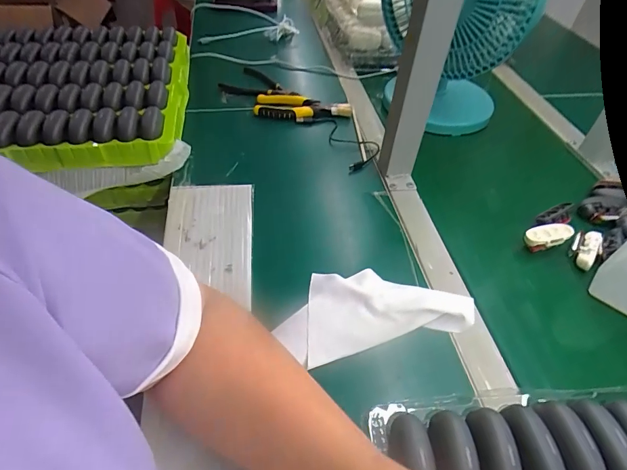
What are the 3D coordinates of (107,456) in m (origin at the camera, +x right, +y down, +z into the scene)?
(-0.103, 0.111, 0.193)

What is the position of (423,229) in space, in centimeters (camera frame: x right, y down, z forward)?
(14.1, -0.7, 49.4)

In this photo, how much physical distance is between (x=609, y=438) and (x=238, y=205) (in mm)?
437

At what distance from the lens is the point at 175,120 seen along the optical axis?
563 mm

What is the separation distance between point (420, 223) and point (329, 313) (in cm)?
18.3

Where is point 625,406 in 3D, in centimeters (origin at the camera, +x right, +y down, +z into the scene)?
(25.4, 13.9, 31.4)

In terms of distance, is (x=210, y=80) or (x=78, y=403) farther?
(x=210, y=80)

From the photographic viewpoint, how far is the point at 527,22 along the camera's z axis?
0.50 metres

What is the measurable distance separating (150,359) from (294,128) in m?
0.51

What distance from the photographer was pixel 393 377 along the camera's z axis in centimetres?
36.9

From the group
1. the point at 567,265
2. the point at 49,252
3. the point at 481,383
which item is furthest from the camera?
the point at 567,265

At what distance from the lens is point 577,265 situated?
0.47 meters

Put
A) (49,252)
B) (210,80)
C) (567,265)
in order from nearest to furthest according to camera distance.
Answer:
(49,252)
(567,265)
(210,80)

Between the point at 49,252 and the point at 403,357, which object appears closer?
the point at 49,252

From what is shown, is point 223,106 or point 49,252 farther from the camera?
point 223,106

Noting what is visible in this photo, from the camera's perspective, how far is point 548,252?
0.49 metres

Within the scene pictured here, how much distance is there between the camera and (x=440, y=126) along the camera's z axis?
0.64 meters

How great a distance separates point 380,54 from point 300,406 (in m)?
0.72

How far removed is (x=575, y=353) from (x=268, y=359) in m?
0.46

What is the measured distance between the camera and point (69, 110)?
54.4 centimetres

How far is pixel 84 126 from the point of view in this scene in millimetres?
546

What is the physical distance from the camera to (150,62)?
0.64 meters

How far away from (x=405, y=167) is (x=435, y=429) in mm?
354
